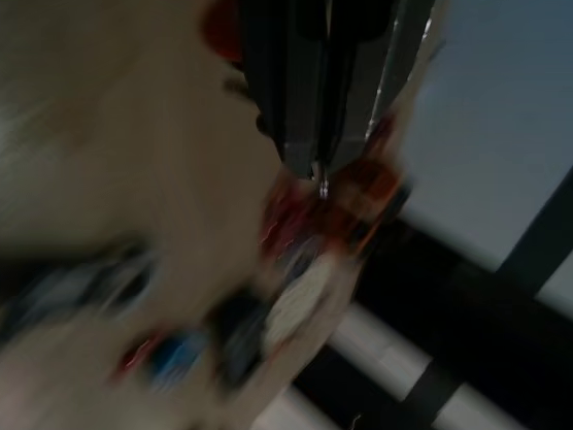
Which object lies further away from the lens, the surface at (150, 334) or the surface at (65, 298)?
The surface at (150, 334)
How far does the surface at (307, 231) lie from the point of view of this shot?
About 559 mm
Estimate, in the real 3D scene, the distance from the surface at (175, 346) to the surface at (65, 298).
About 180 mm
